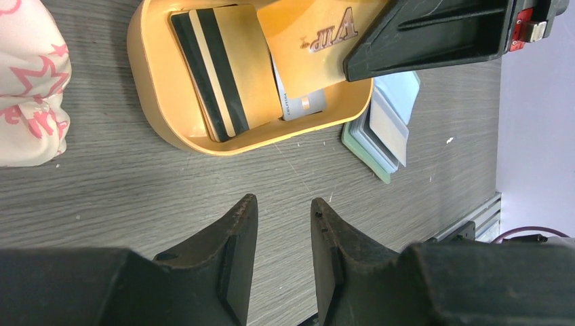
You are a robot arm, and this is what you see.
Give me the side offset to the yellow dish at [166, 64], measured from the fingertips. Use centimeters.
left 7.1 cm

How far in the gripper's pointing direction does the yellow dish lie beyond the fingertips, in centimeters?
7.9 cm

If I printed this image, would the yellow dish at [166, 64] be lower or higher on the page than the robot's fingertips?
higher

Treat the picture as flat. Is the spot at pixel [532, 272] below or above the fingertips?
below

